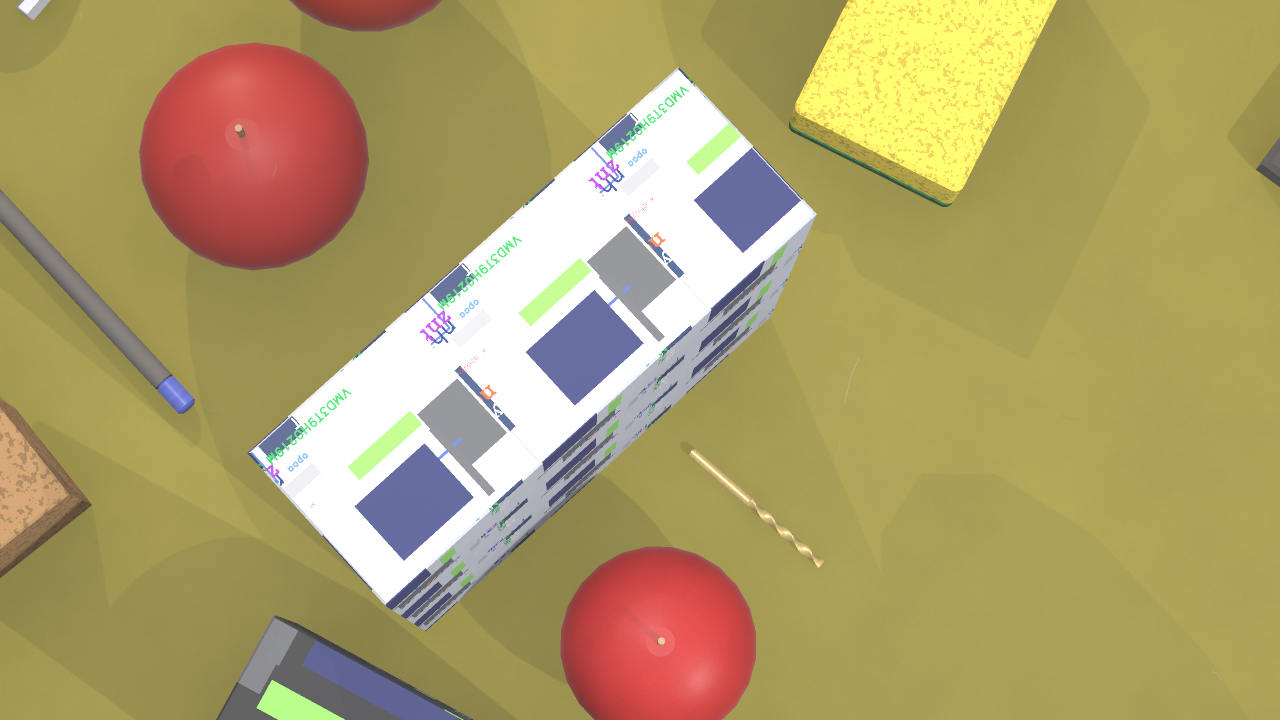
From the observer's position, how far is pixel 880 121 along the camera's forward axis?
1012mm

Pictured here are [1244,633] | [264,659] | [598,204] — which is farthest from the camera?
[1244,633]

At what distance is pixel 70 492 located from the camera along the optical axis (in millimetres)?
984

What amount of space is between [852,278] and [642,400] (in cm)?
16.1

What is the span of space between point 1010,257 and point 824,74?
101 millimetres

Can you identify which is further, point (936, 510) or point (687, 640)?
point (936, 510)

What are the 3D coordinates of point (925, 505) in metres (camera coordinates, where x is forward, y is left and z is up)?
(1.028, -0.106, -0.054)

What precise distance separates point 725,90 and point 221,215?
7.91 inches

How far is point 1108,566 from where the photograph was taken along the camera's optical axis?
1.027 m

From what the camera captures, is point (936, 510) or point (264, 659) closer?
point (264, 659)

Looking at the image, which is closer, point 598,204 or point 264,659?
point 598,204

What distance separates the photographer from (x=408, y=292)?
103.5 centimetres

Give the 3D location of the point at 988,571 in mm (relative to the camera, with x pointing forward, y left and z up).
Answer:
(1025, -129, -78)

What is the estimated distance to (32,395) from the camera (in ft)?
3.369

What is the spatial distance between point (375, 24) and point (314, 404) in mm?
230

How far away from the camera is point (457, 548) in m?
0.835

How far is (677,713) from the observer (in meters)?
0.961

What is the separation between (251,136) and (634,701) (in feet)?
0.775

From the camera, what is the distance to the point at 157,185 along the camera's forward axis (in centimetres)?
97.9

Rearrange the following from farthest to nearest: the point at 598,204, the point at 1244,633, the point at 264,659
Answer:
the point at 1244,633
the point at 264,659
the point at 598,204

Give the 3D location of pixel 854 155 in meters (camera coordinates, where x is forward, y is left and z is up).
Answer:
(1.032, -0.080, 0.076)

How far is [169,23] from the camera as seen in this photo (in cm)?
104.6

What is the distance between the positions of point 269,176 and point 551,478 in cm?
16.4
